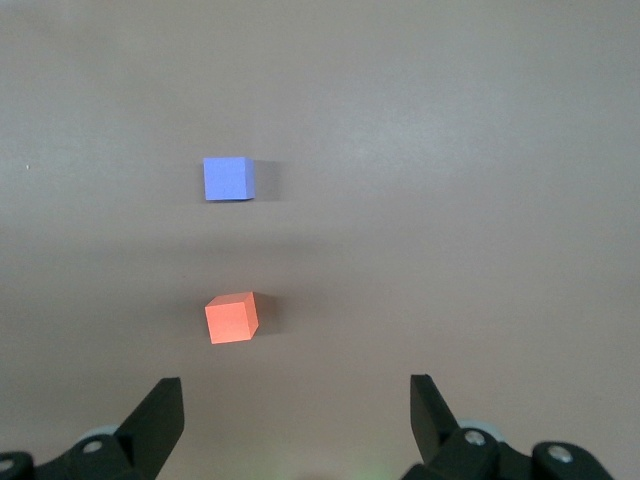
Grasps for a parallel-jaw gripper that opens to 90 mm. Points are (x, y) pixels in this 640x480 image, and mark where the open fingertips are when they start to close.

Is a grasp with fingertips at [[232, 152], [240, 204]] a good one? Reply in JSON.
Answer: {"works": true}

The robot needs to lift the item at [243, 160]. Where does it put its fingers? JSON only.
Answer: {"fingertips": [[233, 153], [234, 204]]}

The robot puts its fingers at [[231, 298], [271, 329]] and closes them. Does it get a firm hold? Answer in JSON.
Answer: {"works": false, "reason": "finger_hits_object"}

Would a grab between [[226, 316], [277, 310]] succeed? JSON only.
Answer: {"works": false, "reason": "finger_hits_object"}

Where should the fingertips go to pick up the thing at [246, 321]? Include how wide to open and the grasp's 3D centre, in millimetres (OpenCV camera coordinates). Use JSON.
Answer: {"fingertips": [[246, 288], [256, 338]], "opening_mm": 82, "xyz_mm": [-112, 114, 612]}

